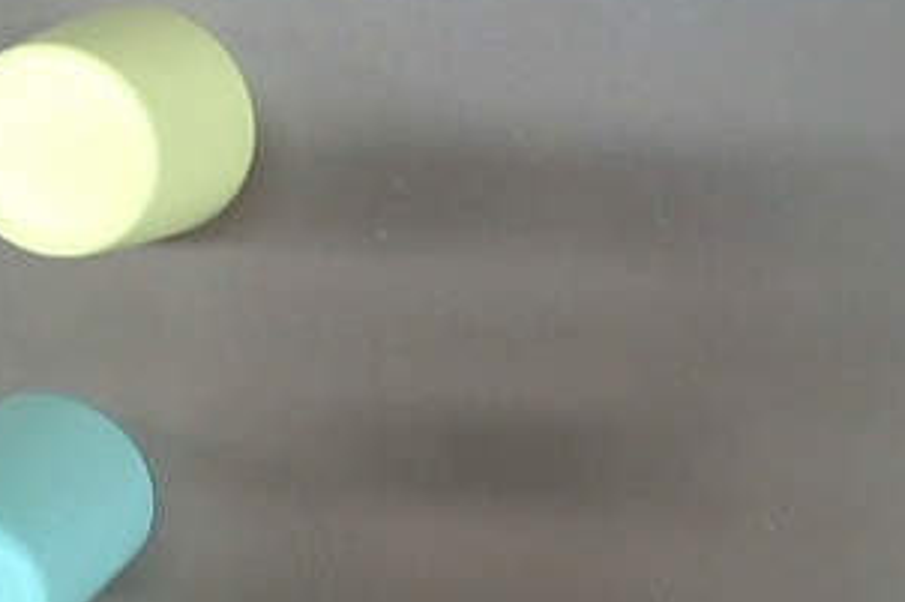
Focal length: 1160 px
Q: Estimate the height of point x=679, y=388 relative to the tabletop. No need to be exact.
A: 0 cm
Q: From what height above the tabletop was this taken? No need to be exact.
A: 39 cm
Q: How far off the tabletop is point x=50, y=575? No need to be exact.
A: 7 cm
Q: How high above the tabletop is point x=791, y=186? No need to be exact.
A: 0 cm
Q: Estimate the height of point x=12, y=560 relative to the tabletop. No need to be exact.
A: 8 cm
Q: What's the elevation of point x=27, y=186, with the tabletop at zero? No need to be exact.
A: 8 cm
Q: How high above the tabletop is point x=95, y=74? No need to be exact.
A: 8 cm
